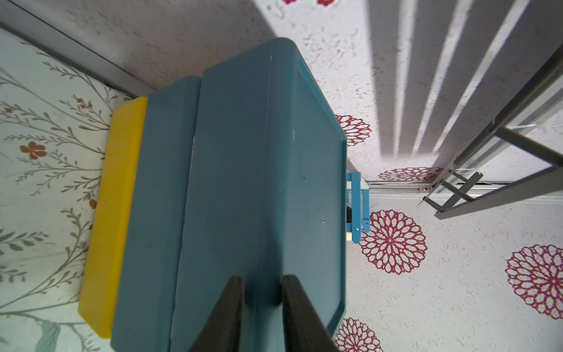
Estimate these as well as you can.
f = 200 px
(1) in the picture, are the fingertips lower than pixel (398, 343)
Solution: No.
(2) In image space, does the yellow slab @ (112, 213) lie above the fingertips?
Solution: Yes.
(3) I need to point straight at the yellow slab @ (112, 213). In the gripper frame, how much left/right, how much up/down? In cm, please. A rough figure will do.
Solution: You'd move 14 cm to the left and 2 cm down.
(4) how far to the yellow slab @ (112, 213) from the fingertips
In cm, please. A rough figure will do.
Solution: That's about 16 cm.
